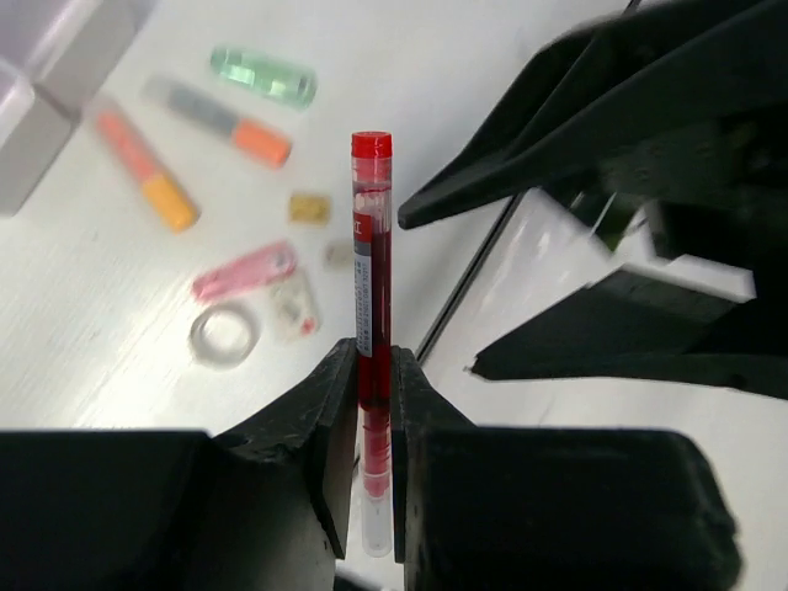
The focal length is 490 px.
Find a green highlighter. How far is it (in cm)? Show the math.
Location: (260, 74)
Endpoints: (211, 58), (315, 93)
Size in the image = √((315 − 211)² + (93 − 58)²) = 110 px
True size ≈ 8.7 cm
Distance = focal length × true size / size in the image = 490 × 8.7 / 110 = 38.8 cm
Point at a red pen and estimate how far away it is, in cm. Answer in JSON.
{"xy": [371, 271], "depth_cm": 12.2}
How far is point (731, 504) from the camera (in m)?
0.585
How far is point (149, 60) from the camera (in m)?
0.385
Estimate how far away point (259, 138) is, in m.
0.397
